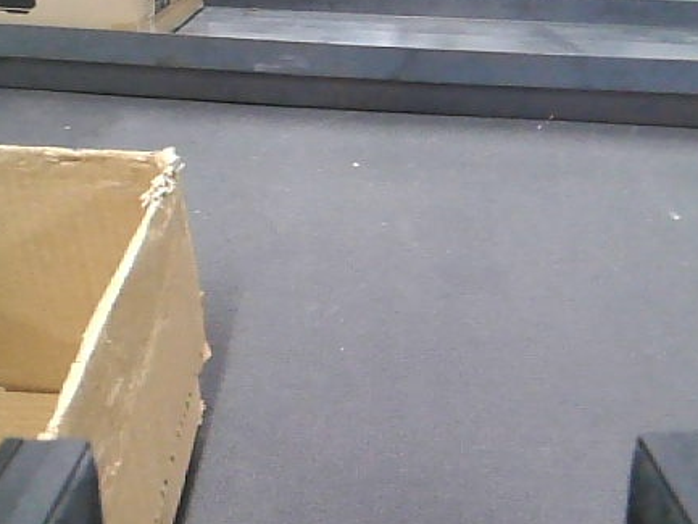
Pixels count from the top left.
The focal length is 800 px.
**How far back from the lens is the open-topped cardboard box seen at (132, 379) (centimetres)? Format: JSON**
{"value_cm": 35.7}

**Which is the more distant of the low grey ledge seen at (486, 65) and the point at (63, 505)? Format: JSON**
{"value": "low grey ledge seen at (486, 65)"}

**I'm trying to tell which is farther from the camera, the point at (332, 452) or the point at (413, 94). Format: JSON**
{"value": "point at (413, 94)"}

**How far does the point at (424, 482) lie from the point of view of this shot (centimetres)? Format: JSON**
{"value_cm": 50.3}

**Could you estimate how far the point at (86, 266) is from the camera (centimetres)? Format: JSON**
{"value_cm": 47.7}

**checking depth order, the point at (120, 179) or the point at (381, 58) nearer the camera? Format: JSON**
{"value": "point at (120, 179)"}

